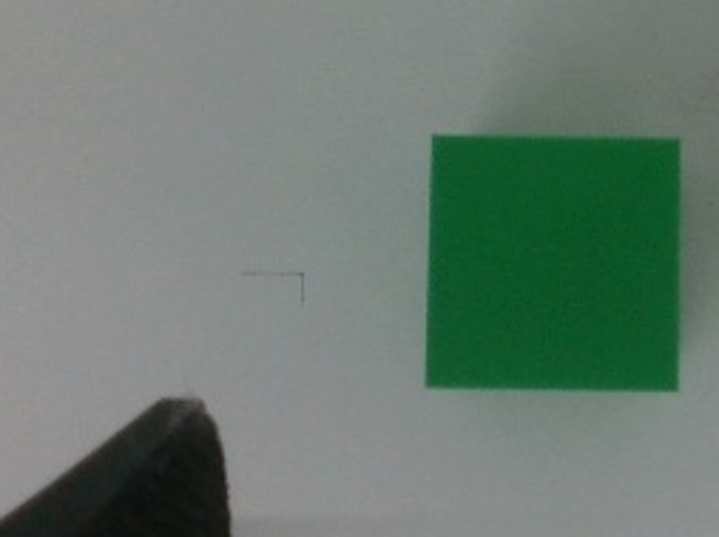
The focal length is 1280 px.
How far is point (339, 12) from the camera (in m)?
0.31
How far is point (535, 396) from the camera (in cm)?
29.4
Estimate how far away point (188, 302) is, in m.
0.30
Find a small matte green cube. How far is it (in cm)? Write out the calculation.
Position in the image: (555, 302)
Edges: (427, 262), (680, 262)
Apparent span = 680 - 427 = 253 px
Physical span ~ 4.9 cm
Depth = focal length * physical span / apparent span = 1280 * 4.9 / 253 = 24.8 cm
